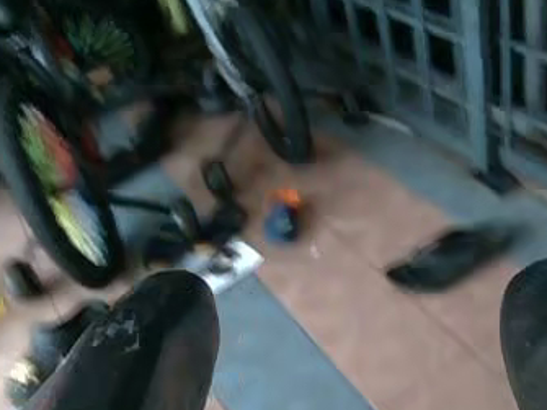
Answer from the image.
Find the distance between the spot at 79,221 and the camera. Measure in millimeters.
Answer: Approx. 1279 millimeters
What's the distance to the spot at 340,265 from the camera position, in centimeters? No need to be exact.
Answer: Approx. 118 centimeters
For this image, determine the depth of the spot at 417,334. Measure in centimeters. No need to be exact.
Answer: Approx. 102 centimeters
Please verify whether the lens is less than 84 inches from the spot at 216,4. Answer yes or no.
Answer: Yes
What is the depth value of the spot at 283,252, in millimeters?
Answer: Approx. 1245 millimeters
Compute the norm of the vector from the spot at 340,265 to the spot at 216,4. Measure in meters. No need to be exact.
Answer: Approx. 0.58 meters
